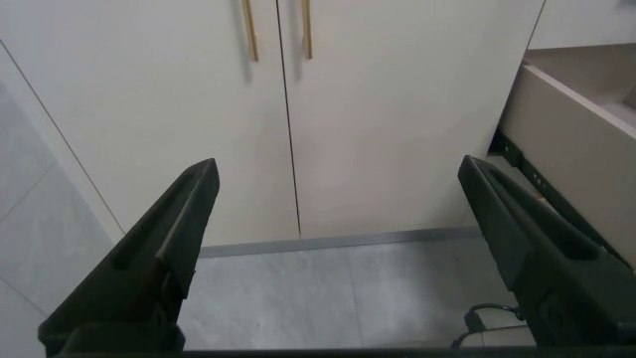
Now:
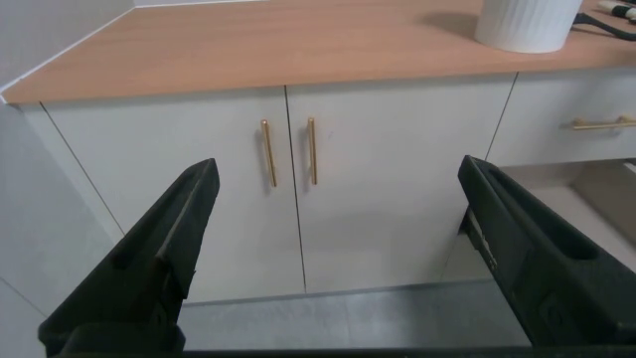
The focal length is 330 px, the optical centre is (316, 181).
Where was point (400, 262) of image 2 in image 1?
[415, 196]
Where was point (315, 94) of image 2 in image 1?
out of view
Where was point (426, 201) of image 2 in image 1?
[451, 101]
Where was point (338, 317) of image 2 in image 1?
[339, 272]
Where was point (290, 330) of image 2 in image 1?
[282, 286]
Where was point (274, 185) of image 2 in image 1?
[256, 60]
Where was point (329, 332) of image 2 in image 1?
[328, 288]
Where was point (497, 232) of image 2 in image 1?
on the gripper
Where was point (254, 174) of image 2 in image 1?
[231, 46]
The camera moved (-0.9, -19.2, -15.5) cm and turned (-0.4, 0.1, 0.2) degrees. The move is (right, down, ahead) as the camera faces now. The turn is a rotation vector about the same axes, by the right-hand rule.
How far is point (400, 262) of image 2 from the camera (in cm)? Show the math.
Same point in image 1: (415, 196)
Lens distortion: small
Corrected for the turn = (415, 196) rotated by (0.4, -0.1, -0.2) degrees = (414, 193)
Shift in y = 193 - 262 = -69 px
Pixels from centre = 193 - 181 = 12 px
Depth = (focal length × move down - pixels from centre × move ahead) / shift = (330 × (-19.2) - 12 × (-15.5)) / (-69) = (-6336 - (-186)) / (-69) = -6150 / (-69) = 89.1 cm
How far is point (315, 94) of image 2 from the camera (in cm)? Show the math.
Same point in image 1: out of view, so can't triangulate
Depth ≈ 54.2 cm
